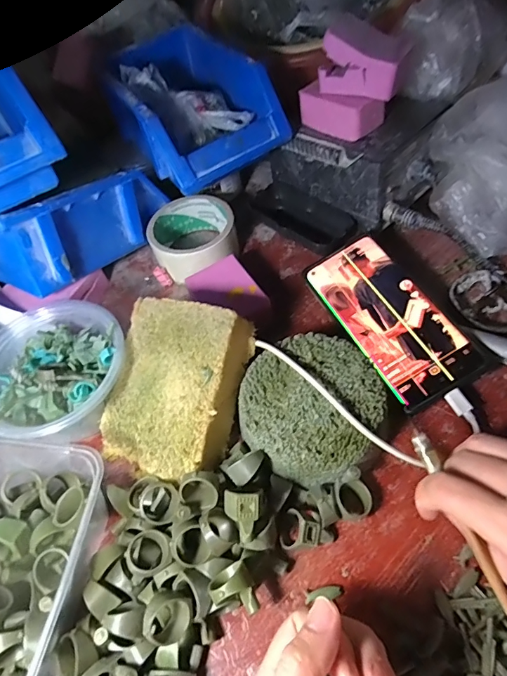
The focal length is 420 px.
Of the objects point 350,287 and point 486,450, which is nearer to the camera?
point 486,450

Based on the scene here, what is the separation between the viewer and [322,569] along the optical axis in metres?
0.273

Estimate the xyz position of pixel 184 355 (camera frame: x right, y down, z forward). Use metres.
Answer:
(-0.050, 0.013, 0.308)

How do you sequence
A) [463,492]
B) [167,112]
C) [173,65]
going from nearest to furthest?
1. [463,492]
2. [167,112]
3. [173,65]

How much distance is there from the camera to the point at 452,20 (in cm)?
37.7

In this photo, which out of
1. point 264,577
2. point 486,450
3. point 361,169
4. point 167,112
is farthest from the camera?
point 167,112

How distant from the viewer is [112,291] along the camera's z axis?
44.4cm

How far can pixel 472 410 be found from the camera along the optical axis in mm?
304

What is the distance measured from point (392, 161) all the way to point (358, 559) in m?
0.319

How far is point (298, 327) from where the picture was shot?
386mm

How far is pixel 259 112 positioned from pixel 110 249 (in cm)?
19.7

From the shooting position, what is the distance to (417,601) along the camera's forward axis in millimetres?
256

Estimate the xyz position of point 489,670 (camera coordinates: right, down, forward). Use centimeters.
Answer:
(12.4, 17.5, 22.3)

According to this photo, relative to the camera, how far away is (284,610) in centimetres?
26.4

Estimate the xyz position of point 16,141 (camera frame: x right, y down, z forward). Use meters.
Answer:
(-0.165, -0.137, 0.294)

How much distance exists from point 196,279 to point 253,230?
0.363ft

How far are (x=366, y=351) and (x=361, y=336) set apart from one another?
0.014 metres

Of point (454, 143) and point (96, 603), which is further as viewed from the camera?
point (454, 143)

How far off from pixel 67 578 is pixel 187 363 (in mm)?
146

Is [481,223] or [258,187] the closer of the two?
[481,223]

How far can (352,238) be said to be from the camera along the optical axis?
433mm

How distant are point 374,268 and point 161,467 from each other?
0.798 feet

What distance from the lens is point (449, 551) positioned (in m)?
0.269
